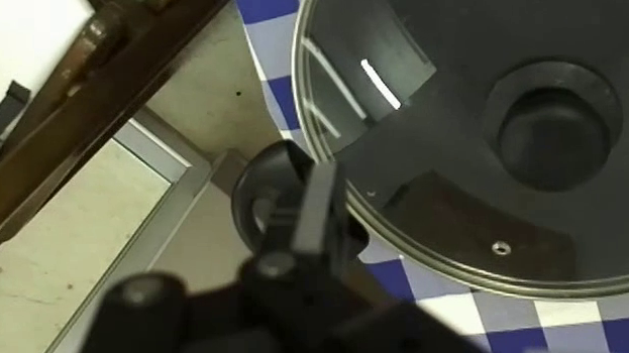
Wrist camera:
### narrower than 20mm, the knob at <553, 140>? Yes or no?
no

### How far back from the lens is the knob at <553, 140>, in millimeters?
309

